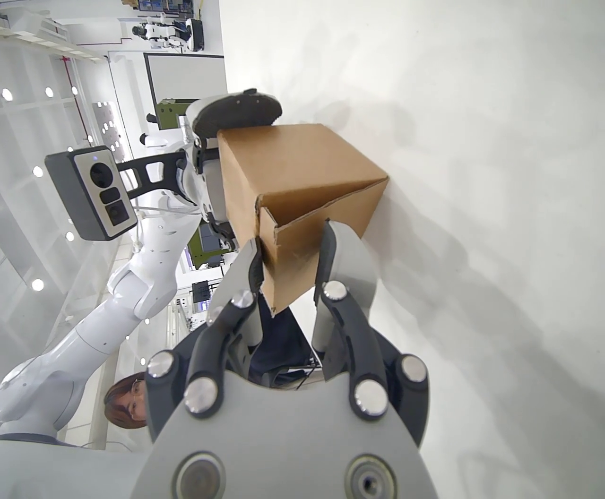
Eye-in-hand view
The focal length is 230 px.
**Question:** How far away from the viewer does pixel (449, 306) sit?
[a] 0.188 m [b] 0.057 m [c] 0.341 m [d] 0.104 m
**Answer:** d

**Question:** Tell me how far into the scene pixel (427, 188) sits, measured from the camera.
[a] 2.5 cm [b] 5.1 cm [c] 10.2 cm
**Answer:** c

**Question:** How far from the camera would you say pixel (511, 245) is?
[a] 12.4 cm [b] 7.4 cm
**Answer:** b

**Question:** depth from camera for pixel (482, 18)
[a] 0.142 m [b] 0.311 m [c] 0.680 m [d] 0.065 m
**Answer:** d

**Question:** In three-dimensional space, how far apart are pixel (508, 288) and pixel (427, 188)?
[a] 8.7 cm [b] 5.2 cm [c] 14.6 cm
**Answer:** b

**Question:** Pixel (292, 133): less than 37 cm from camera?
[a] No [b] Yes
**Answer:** b

